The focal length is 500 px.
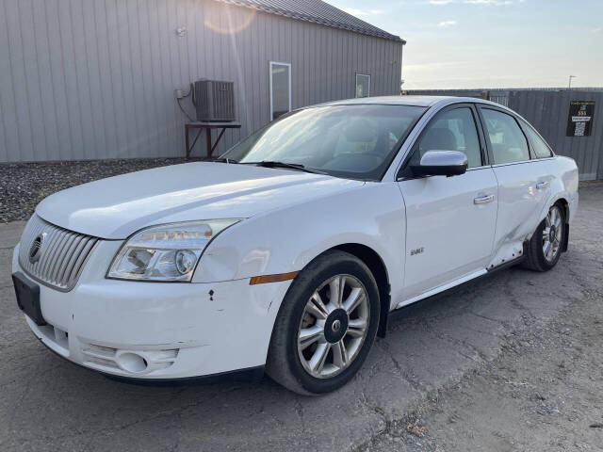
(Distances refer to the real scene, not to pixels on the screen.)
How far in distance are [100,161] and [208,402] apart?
9089mm

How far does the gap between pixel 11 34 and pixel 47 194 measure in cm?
357

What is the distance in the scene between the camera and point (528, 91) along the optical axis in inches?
426

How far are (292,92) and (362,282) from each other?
40.7 ft

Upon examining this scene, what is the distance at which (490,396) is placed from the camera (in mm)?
2691

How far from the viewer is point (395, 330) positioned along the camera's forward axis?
3512mm

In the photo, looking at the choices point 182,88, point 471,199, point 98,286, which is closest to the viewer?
point 98,286

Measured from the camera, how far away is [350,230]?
2564 millimetres

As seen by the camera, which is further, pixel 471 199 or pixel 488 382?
pixel 471 199

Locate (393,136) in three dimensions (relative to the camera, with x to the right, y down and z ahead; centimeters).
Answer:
(60, -58, 322)

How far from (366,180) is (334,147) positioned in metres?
0.52

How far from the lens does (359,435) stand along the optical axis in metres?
2.33

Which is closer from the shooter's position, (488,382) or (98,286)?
(98,286)

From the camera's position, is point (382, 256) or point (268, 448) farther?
point (382, 256)

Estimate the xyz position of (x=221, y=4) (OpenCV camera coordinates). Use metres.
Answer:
(-1.92, -5.34, 11.95)

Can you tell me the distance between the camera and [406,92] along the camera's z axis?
56.9 feet

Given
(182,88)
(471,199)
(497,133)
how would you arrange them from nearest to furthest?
(471,199), (497,133), (182,88)

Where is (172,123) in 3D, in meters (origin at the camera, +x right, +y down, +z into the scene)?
(-3.03, -2.41, 11.71)

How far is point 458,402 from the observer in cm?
264

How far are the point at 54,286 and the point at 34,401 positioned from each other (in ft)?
2.35

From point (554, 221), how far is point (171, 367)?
4036 mm

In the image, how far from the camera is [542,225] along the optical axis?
453 cm

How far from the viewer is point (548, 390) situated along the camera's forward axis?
276 centimetres
